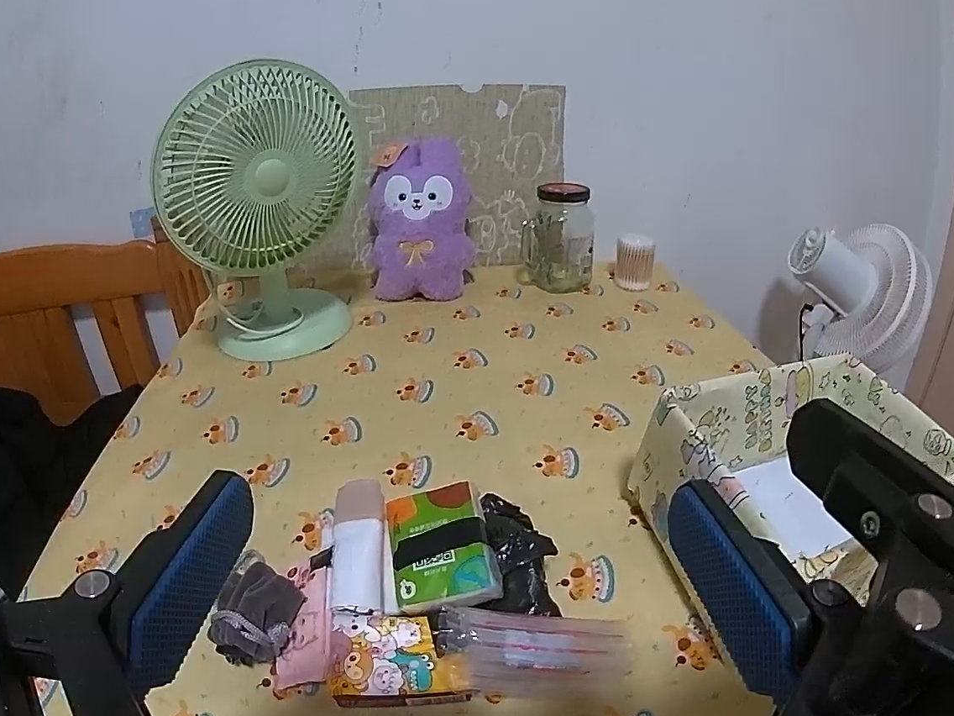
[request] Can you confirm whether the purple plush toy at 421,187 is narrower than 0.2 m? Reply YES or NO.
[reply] YES
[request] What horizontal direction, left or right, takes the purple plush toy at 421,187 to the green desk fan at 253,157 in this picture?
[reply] left
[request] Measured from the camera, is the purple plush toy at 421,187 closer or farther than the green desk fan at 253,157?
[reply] farther
